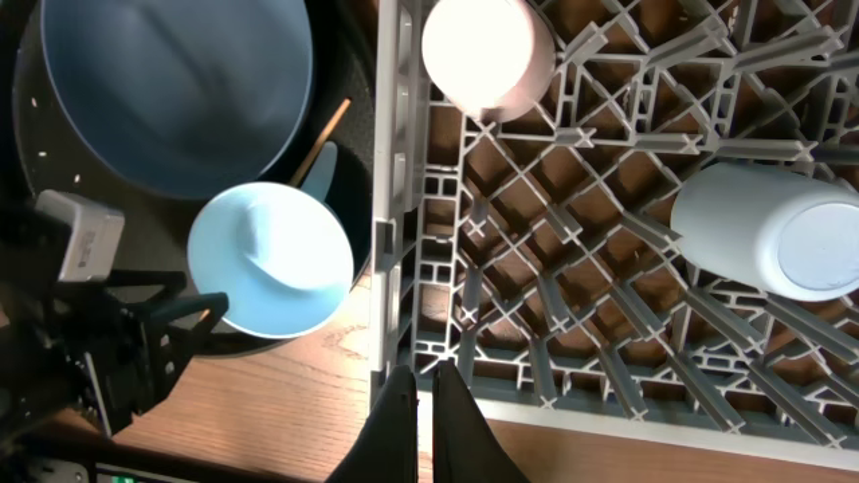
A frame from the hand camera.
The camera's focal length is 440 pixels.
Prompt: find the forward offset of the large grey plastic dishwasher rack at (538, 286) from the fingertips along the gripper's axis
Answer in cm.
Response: ~20.1 cm.

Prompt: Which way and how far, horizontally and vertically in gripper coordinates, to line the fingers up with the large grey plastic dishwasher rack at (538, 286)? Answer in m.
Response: Right 0.080 m, down 0.090 m.

